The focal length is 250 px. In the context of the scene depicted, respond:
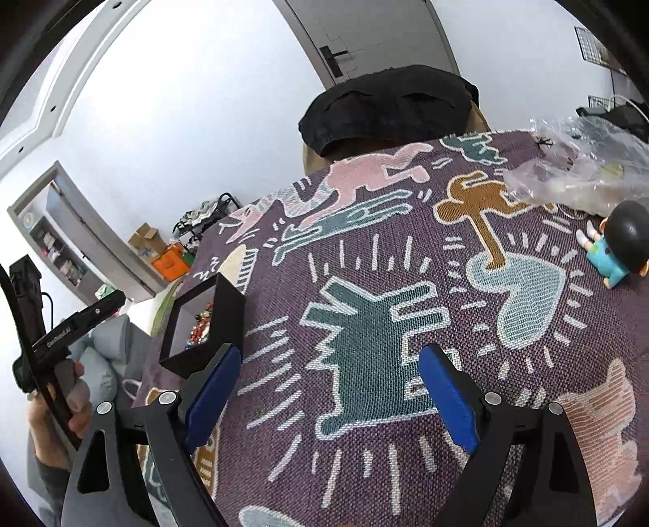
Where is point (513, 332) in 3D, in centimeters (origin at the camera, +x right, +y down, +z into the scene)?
(15.8, 4.6, 16.8)

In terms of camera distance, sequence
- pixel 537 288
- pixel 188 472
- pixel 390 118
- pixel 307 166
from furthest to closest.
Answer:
pixel 307 166, pixel 390 118, pixel 537 288, pixel 188 472

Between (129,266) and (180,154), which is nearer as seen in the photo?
(180,154)

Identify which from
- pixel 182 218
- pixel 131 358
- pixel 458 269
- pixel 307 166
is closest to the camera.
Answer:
pixel 458 269

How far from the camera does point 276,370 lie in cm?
25.1

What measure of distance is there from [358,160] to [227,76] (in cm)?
150.2

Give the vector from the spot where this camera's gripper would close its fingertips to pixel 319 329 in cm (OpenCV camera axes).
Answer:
(-1.1, 1.7, 13.5)

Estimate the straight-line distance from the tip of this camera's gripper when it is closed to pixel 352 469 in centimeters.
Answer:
11.9

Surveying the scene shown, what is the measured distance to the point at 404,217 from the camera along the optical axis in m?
0.320

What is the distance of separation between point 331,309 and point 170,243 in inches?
101.73

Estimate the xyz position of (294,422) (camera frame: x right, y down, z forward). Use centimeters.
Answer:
(-3.2, 13.2, 20.3)

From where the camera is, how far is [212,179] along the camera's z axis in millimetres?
1741

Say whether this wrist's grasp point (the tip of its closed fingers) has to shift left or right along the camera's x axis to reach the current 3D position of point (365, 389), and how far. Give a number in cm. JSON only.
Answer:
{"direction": "right", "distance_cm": 3.1}

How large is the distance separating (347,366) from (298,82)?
1670mm

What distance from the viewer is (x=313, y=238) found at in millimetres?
378

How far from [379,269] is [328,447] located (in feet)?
0.637

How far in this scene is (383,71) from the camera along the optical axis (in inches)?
20.23

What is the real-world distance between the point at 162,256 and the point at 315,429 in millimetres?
2675

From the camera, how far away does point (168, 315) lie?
40.1 centimetres

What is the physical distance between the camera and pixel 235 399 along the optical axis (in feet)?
0.808

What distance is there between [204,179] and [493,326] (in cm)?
211.0

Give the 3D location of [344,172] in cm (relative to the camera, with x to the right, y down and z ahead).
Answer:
(3.1, -20.3, 44.4)

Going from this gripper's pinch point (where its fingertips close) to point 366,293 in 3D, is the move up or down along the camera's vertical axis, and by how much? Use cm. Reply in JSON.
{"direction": "up", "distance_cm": 2.1}

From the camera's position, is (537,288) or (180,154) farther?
(180,154)

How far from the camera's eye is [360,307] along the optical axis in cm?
26.1

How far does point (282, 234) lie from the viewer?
42.8 cm

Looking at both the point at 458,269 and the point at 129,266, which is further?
the point at 129,266
